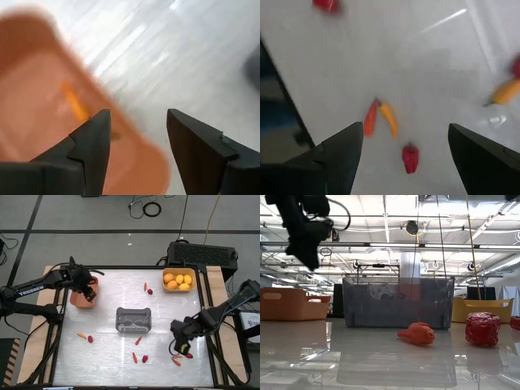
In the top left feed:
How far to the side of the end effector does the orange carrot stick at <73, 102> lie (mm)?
Left by 64 mm
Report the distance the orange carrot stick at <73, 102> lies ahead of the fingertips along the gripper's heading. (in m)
0.124 m
